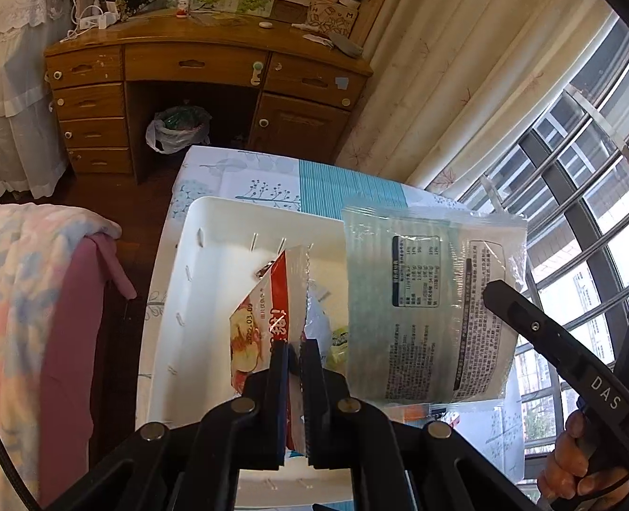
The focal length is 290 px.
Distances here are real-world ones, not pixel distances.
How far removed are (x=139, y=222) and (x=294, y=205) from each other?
890 mm

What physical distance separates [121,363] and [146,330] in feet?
2.15

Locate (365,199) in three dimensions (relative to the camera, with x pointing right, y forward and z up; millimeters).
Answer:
(97, 539, 106)

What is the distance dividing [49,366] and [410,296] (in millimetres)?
555

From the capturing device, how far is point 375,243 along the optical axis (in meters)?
0.18

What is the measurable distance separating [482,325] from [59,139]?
1.50 m

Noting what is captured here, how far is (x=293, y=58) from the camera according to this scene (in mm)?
775

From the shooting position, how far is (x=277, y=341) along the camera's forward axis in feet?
0.37

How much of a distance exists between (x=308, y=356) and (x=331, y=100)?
101.4 cm

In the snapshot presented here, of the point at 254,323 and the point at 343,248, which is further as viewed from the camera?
the point at 343,248

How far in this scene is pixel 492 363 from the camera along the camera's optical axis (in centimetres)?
15.2

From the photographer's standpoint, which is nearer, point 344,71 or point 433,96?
point 433,96

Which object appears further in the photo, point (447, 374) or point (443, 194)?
point (443, 194)

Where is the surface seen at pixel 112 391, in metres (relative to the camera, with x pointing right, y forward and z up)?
(-0.627, 0.673, -0.419)

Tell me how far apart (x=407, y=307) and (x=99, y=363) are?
79.5cm

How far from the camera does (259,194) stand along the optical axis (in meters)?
0.46

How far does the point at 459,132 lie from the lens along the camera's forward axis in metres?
0.50

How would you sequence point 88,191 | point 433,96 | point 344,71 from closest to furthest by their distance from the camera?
point 433,96, point 344,71, point 88,191

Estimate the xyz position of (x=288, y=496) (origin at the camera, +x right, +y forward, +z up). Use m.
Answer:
(-0.019, 0.204, -0.226)

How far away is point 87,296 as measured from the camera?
473 millimetres

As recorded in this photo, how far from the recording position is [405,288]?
17.4cm

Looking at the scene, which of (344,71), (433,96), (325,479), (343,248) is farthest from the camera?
(344,71)

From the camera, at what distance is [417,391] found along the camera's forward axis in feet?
0.57
